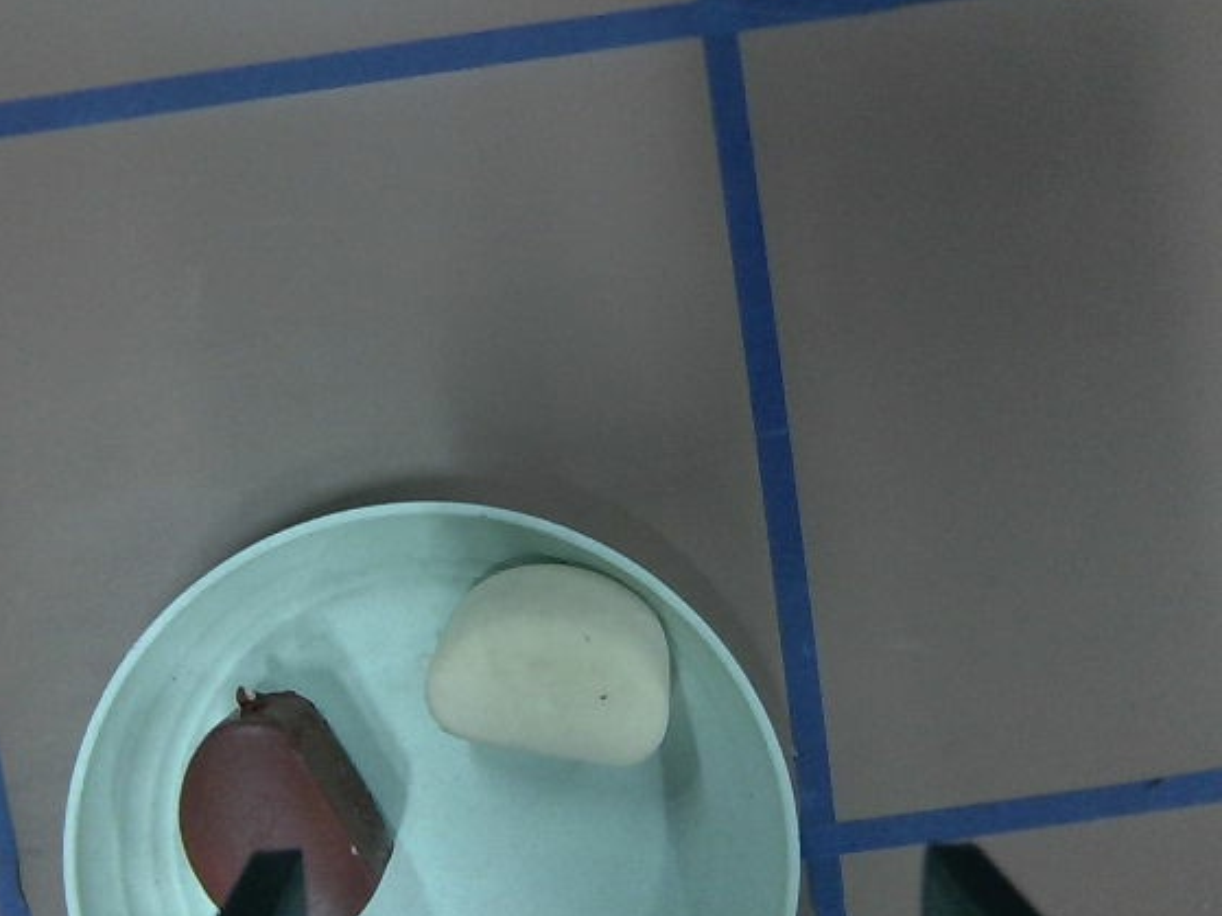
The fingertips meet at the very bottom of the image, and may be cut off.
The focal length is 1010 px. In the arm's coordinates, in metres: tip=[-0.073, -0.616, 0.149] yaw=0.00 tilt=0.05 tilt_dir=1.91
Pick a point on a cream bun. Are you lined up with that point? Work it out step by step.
Cream bun: pixel (549, 661)
Where the gripper would land: (584, 718)
Gap right in the image ≈ -0.008 m
Gap up in the image ≈ 0.014 m
Image right, in the arm's axes = (cos(yaw), sin(yaw)) = (cos(0.00), sin(0.00)) = (1.000, 0.000)
Image up, in the arm's axes = (-sin(yaw), cos(yaw)) = (0.000, 1.000)
Move = gap right · image right + gap up · image up = -0.008 · (1.000, 0.000) + 0.014 · (0.000, 1.000) = (-0.008, 0.014) m
New position = tip + move = (-0.073, -0.616) + (-0.008, 0.014) = (-0.081, -0.602) m
Length of the move = √((-0.008)² + 0.014²) = 0.016 m
Lined up (within 0.02 m)? 0.016 < 0.02, so yes
